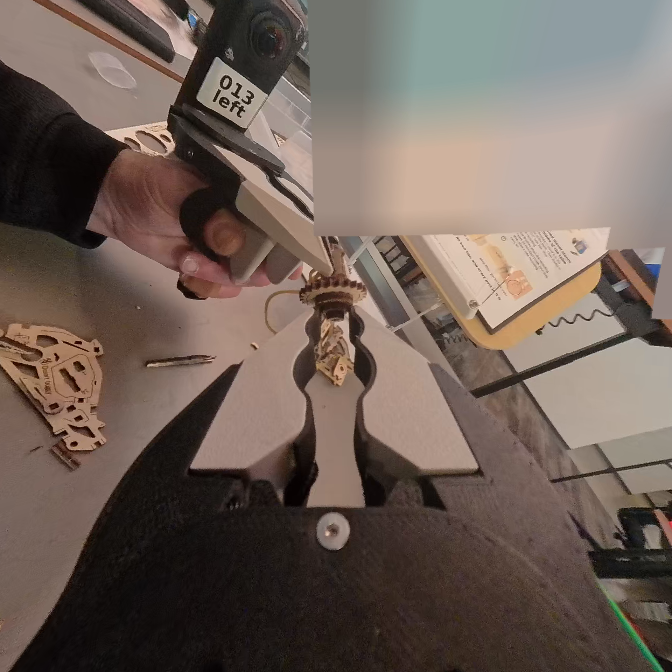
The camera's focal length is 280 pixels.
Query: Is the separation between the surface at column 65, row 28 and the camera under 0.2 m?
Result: nope
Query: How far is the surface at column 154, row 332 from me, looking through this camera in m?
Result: 0.246
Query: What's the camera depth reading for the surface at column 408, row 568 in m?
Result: 0.045
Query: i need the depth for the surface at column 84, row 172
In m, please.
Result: 0.189
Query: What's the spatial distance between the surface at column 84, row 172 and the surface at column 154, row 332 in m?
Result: 0.121
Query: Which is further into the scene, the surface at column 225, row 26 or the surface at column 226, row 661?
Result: surface at column 225, row 26
